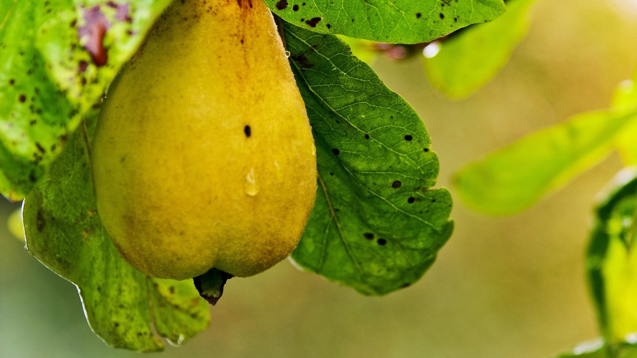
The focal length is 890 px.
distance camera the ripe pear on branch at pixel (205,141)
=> 22.5cm
